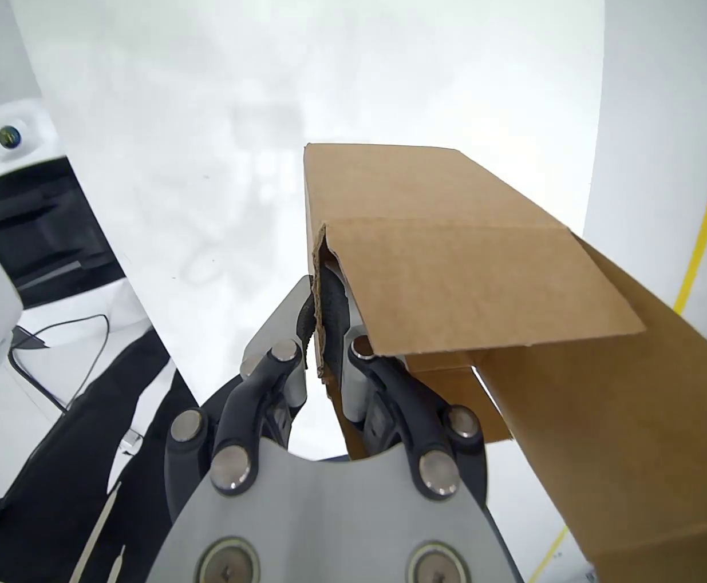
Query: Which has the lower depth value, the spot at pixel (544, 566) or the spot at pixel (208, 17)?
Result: spot at pixel (208, 17)
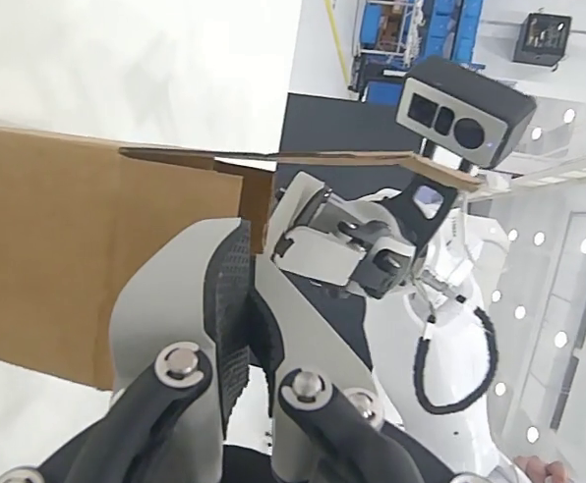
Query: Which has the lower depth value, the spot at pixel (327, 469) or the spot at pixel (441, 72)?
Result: spot at pixel (327, 469)
